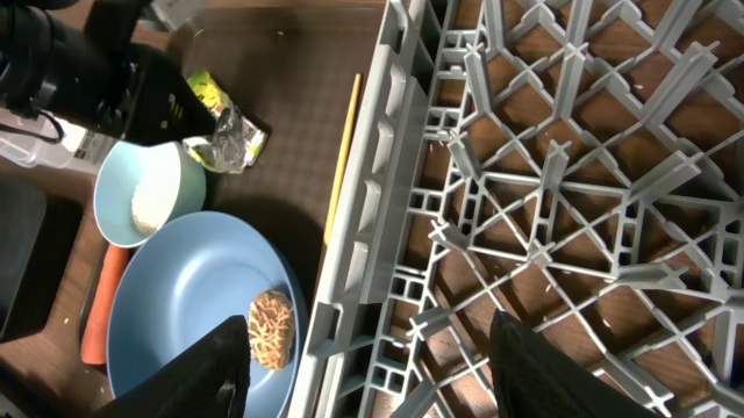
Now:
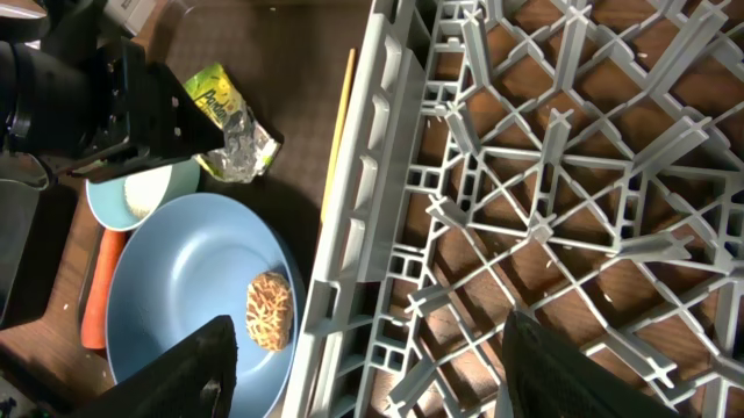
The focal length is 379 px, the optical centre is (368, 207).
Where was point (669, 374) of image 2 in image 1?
[666, 403]
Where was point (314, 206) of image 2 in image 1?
[317, 225]
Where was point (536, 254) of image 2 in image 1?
[535, 279]
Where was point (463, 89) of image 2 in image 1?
[465, 116]
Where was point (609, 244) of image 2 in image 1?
[607, 270]
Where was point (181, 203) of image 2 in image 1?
[186, 222]
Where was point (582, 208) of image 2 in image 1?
[581, 234]
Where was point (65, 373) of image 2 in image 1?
[62, 388]
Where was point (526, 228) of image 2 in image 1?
[525, 252]
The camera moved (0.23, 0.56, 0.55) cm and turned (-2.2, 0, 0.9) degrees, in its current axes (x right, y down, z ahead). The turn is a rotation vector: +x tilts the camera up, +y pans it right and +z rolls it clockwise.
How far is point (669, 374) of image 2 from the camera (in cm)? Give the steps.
In image 1: (666, 403)
Lens distortion: small
Corrected for the turn = (666, 403) rotated by (2.2, 0, -0.9) degrees = (663, 380)
Shift in x = 663 - 669 = -6 px, too small to triangulate
Depth: about 21.9 cm
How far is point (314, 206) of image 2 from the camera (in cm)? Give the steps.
In image 1: (317, 225)
Lens distortion: small
Corrected for the turn = (317, 225) rotated by (2.2, 0, -0.9) degrees = (317, 211)
Shift in y = 211 - 206 = 5 px, too small to triangulate
Depth: about 32.4 cm
